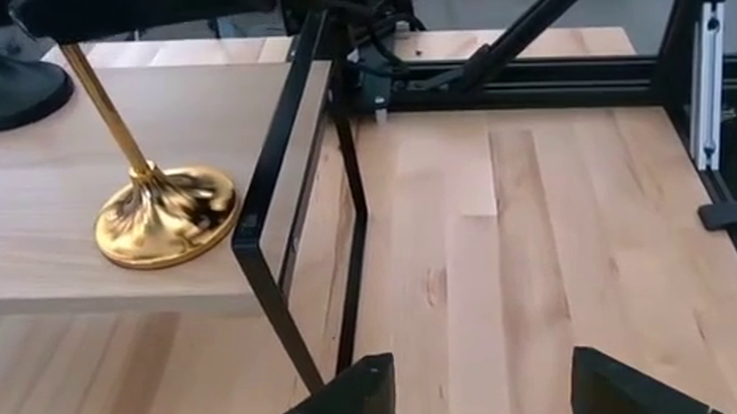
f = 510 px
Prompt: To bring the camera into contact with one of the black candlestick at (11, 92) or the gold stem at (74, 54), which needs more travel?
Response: The black candlestick.

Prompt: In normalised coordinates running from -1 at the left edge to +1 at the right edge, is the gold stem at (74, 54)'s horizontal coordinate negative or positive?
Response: Negative.

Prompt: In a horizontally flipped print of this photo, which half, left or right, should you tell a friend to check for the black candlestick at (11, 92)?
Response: Right.

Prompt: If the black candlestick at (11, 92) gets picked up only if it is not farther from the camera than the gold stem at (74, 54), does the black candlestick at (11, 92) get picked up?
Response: No.

